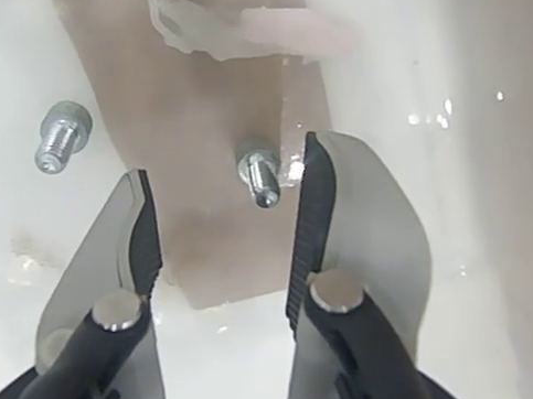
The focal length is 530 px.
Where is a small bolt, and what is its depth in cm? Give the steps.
Location: (66, 128)
Edges: (51, 173), (74, 102)
Span in pixels = √((74 - 51)² + (173 - 102)²) = 75 px
Actual span ≈ 2.1 cm
Distance = focal length · actual span / span in pixels = 530 · 2.1 / 75 = 14.8 cm
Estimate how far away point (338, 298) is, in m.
0.09
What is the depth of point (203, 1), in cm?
13.0
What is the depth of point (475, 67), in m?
0.14
